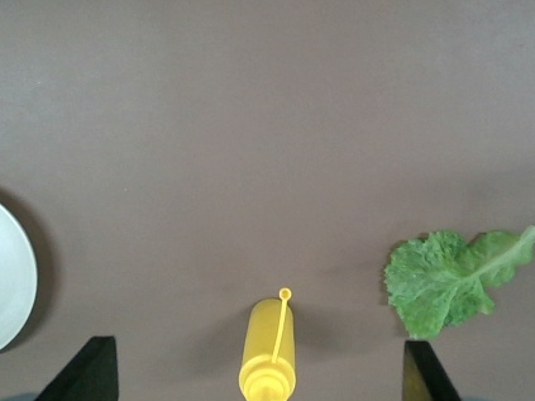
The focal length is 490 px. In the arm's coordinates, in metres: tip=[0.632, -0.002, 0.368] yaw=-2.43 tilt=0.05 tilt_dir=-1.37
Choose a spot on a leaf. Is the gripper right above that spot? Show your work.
Leaf: at (452, 277)
Going straight down, the gripper lands at: (275, 203)
Offset right in the image ~ 0.190 m
Offset up in the image ~ -0.083 m
Image right, in the arm's axes = (cos(yaw), sin(yaw)) = (cos(-2.43), sin(-2.43)) = (-0.757, -0.653)
Image up, in the arm's axes = (-sin(yaw), cos(yaw)) = (0.653, -0.757)
Move = offset right * image right + offset up * image up = 0.190 * (-0.757, -0.653) + (-0.083) * (0.653, -0.757) = (-0.198, -0.061) m
Target = tip + move = (0.632, -0.002) + (-0.198, -0.061) = (0.434, -0.063) m
Length of the move = sqrt((-0.198)**2 + (-0.061)**2) = 0.207 m
Lined up (within 0.02 m)? 0.207 >= 0.02, so no
